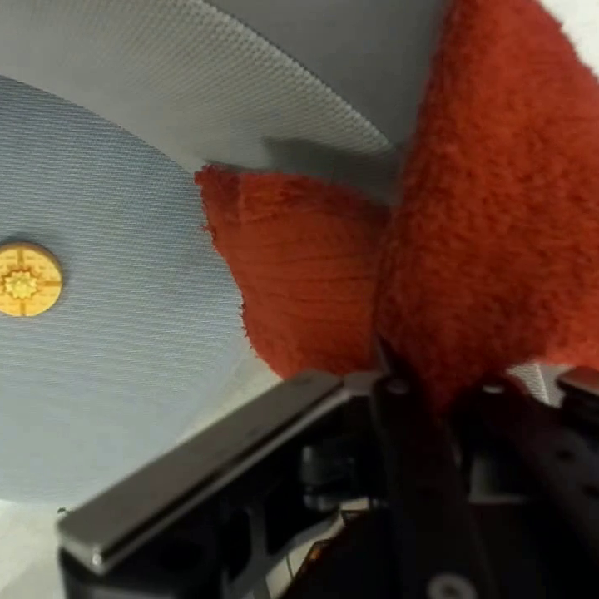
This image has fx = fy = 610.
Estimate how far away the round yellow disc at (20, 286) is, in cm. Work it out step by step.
Real span ≈ 7.6 cm
Opposite edges: (18, 243), (23, 316)
Apparent span = √((23 - 18)² + (316 - 243)²) = 73 px
Depth = focal length × real span / apparent span = 610 × 7.6 / 73 = 63.5 cm
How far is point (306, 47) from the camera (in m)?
0.177
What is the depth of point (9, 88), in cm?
53.9
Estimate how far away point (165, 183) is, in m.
0.616
